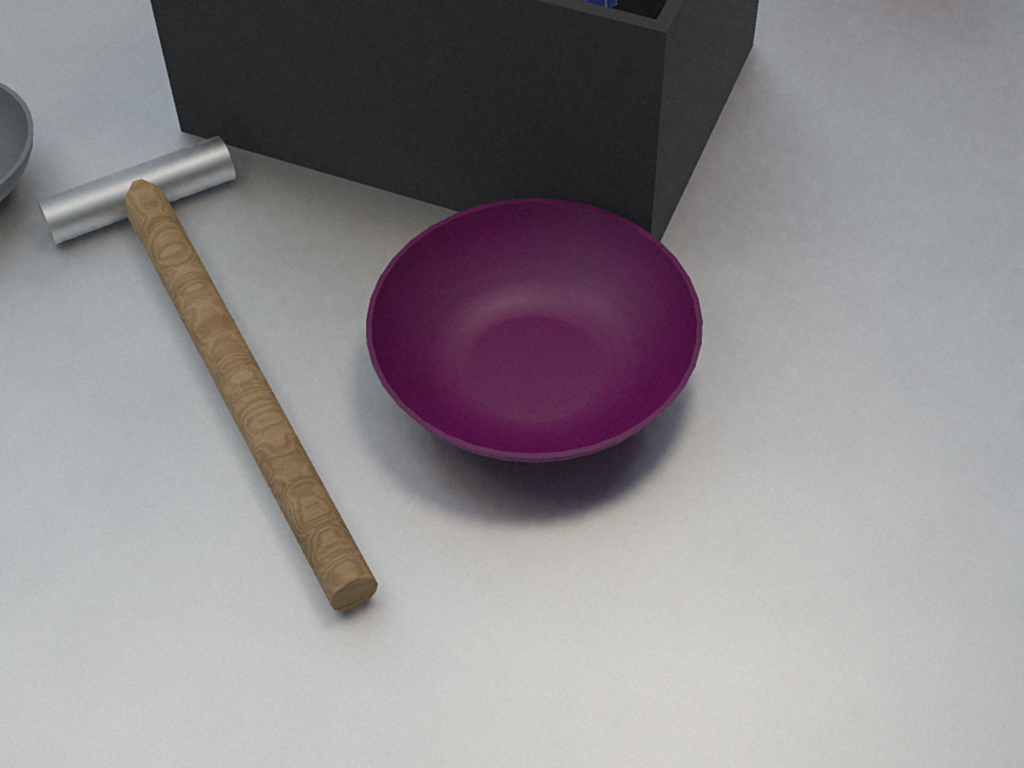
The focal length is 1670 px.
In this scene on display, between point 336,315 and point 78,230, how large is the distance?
0.522 ft

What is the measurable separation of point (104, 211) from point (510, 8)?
0.273m

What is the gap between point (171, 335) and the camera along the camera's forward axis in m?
0.915

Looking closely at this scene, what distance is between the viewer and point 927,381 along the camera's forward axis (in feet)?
2.913

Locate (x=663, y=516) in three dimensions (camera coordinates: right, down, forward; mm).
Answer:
(76, 67, 838)

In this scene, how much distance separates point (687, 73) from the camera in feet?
2.895

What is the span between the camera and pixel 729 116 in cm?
101.3

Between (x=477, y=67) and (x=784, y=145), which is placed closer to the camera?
(x=477, y=67)

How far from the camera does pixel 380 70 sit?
0.903 m

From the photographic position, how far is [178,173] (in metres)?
0.958

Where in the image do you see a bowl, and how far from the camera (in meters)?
(534, 329), 0.908 meters

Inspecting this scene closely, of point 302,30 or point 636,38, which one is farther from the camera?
point 302,30

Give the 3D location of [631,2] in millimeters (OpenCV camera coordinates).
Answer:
(76, -241, 1054)

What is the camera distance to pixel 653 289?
896 mm

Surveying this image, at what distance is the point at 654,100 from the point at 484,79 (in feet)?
0.312

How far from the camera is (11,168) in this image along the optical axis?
3.220ft

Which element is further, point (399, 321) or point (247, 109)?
point (247, 109)

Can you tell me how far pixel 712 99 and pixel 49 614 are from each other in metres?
0.470
